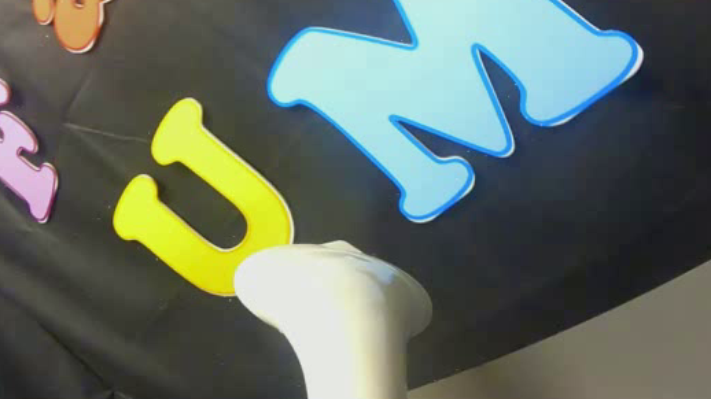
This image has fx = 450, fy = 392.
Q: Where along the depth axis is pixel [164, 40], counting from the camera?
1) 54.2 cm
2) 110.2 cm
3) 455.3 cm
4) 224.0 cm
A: 1
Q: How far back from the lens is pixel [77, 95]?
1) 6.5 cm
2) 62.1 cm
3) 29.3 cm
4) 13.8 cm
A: 2
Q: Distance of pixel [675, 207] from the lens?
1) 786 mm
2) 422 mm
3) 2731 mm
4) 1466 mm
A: 2
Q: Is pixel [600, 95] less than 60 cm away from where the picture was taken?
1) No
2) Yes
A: 2
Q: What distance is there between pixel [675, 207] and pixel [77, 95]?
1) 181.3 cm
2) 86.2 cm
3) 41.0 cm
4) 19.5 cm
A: 2
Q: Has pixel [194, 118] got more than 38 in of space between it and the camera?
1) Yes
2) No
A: 2
